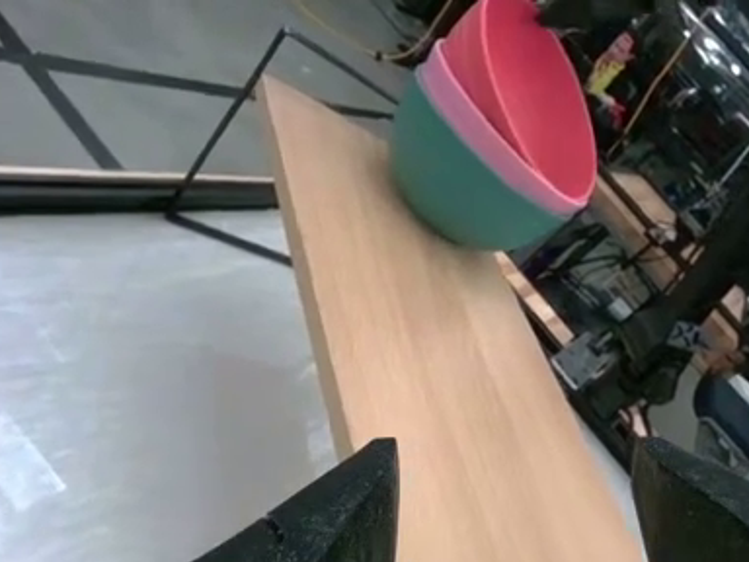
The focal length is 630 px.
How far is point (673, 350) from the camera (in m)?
0.733
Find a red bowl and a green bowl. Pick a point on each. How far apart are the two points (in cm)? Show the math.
Red bowl: pixel (513, 69), depth ~ 45.9 cm
Green bowl: pixel (457, 194), depth ~ 41.1 cm
Difference in the image plane ~ 11.2 cm
Depth difference = 45.9 - 41.1 = 4.8 cm
Total distance = sqrt(difference in the image plane**2 + depth difference**2) = sqrt(11.2**2 + 4.8**2) = 12.2 cm
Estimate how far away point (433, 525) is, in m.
0.264
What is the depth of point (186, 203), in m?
0.522
